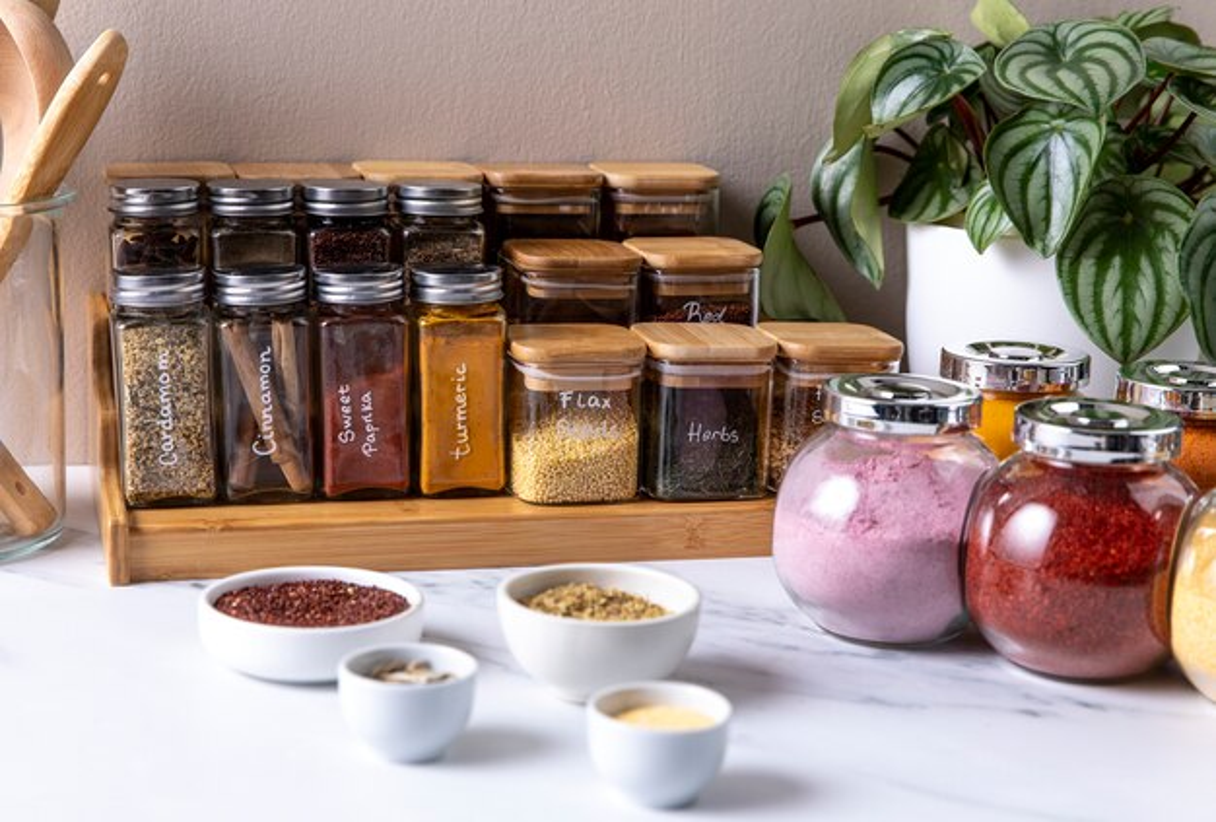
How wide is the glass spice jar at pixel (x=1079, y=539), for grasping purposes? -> Approximately 8.2cm.
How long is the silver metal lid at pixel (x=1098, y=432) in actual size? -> Approximately 6.7cm.
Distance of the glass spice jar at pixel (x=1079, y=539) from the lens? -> Approximately 98.0cm.
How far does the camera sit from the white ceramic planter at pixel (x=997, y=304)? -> Approximately 122.2cm.
